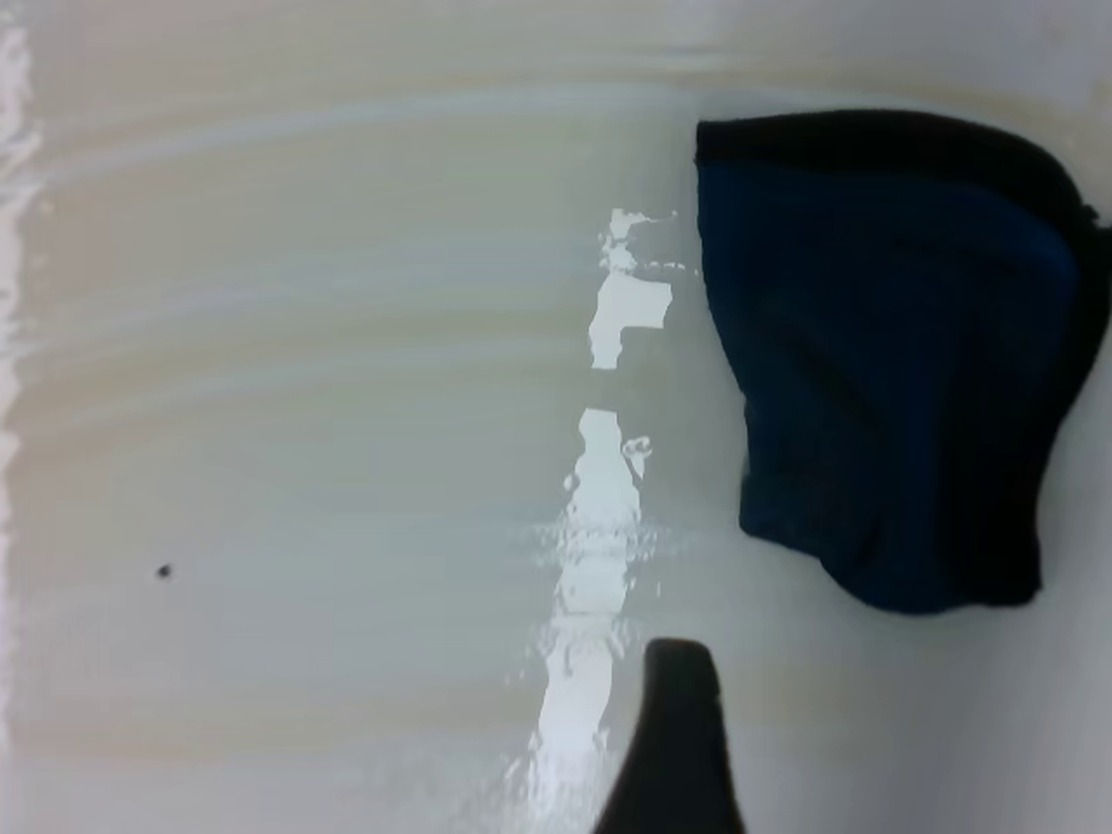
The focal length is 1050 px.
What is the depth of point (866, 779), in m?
0.303
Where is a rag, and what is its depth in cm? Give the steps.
Location: (895, 348)
Edges: (899, 112), (923, 614)
Span in the image = sqrt((923 - 899)^2 + (614 - 112)^2) = 503 px
Real span: about 13.2 cm
Depth = focal length * real span / span in the image = 1050 * 13.2 / 503 = 27.6 cm
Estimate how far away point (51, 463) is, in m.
0.301
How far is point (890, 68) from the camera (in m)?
0.261
